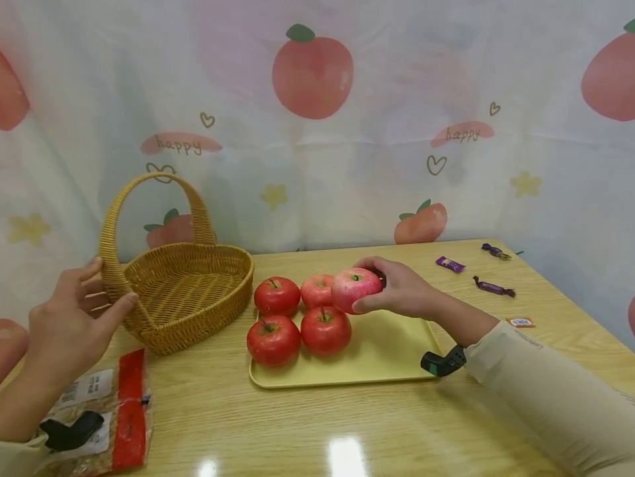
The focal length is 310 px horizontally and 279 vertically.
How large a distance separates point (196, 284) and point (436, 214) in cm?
59.6

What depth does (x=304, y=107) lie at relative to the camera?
0.59 m

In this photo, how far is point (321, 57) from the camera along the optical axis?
0.55 m

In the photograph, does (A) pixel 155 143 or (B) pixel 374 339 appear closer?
(B) pixel 374 339

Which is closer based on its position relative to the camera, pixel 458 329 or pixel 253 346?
pixel 458 329

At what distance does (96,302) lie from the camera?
0.40 m

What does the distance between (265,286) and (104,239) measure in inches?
10.12

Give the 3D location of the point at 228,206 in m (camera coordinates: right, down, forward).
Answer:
(-0.196, -0.079, 0.684)

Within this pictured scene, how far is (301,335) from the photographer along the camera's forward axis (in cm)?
48.4

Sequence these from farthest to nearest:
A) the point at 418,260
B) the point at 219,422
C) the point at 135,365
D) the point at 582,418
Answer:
the point at 418,260 > the point at 135,365 > the point at 219,422 > the point at 582,418

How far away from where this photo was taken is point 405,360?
1.615 feet

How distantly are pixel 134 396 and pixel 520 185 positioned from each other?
868 mm

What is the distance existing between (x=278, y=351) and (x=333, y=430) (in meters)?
0.13

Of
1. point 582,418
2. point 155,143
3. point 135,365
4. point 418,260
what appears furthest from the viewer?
point 418,260

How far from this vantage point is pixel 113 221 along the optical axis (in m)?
0.39

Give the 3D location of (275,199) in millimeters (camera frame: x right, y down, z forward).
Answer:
(-92, -95, 683)

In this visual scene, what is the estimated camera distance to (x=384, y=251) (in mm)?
771

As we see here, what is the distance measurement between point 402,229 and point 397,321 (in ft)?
0.99

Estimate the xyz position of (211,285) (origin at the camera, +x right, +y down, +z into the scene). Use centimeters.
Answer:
(-22.1, 11.0, 64.8)

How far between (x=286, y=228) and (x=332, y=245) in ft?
0.44

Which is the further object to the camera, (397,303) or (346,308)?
(346,308)

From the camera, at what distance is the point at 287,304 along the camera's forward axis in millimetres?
548

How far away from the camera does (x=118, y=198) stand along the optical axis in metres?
0.41
